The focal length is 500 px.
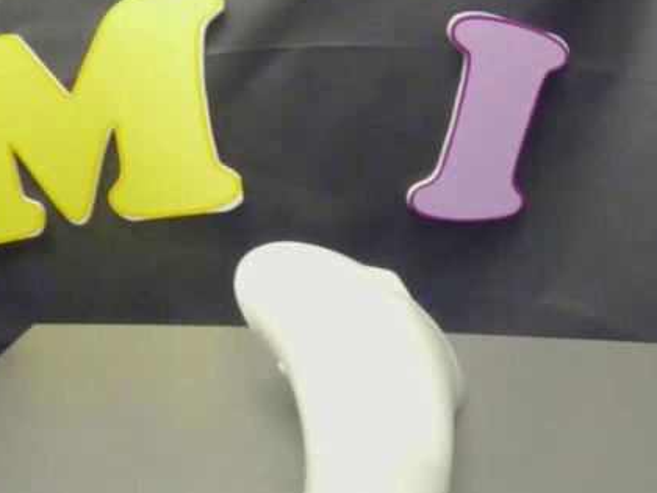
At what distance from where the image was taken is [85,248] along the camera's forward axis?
590mm

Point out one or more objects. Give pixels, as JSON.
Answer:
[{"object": "white garment steamer", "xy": [363, 460]}]

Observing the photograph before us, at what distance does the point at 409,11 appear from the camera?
1.693ft

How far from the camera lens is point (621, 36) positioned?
50.8 cm

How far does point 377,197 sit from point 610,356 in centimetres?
37.7

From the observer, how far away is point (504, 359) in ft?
0.85

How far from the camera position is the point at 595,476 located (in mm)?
163

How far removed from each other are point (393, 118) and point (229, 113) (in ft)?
0.60

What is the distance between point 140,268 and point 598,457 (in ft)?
1.85

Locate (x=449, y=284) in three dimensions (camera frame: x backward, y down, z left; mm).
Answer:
(-632, 51, -154)

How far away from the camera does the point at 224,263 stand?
2.010 ft

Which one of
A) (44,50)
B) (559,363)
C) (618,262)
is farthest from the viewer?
(618,262)

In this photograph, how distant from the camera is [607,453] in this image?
0.580 feet

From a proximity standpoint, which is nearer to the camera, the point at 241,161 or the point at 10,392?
the point at 10,392

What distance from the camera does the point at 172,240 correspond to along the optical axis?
598 mm

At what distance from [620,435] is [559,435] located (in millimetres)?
32

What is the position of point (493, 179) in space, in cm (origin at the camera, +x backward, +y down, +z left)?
(-58.7, -10.2, -19.5)
